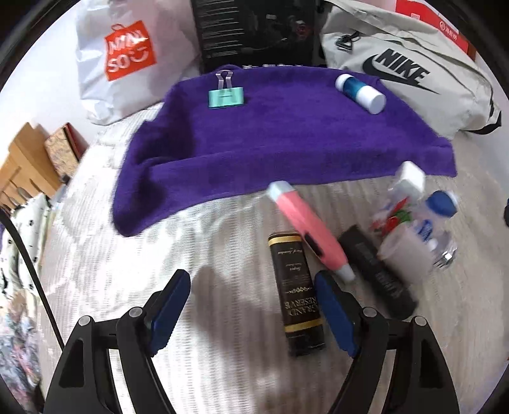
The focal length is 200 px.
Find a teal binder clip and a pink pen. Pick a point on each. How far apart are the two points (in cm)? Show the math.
Teal binder clip: at (225, 96), depth ≈ 21.5 cm
Pink pen: at (282, 193), depth ≈ 14.1 cm
Gap in the image plane ≈ 15.2 cm
Depth gap = 21.5 - 14.1 = 7.4 cm
Distance = sqrt(gap in the image plane^2 + depth gap^2) = sqrt(15.2^2 + 7.4^2) = 16.9 cm
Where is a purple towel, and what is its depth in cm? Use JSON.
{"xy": [296, 130], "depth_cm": 18.8}
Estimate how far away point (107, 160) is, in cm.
21.2
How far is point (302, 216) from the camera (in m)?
0.130
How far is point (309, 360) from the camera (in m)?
0.093
